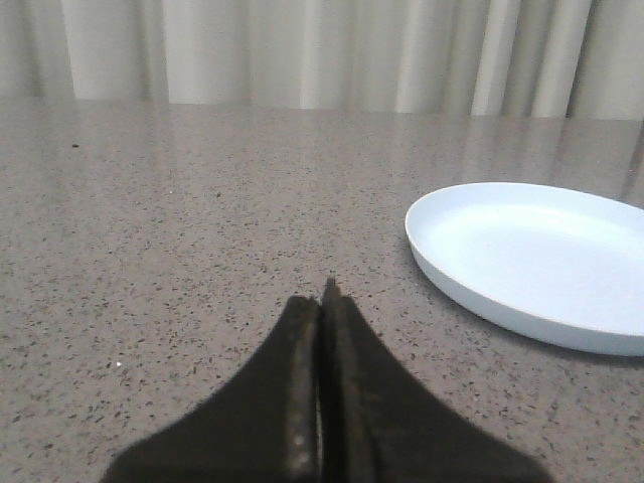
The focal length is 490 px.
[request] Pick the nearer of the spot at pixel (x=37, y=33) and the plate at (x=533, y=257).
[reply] The plate at (x=533, y=257)
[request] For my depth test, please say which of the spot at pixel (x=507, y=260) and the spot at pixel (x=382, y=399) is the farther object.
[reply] The spot at pixel (x=507, y=260)
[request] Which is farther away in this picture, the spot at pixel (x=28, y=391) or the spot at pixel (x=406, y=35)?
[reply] The spot at pixel (x=406, y=35)
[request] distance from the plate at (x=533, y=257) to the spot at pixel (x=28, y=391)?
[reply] 28.6 cm
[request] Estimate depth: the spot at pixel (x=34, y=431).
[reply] 18.3 cm
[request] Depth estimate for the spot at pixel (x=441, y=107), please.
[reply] 71.5 cm
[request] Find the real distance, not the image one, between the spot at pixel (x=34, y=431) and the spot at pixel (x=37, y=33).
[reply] 64.0 cm
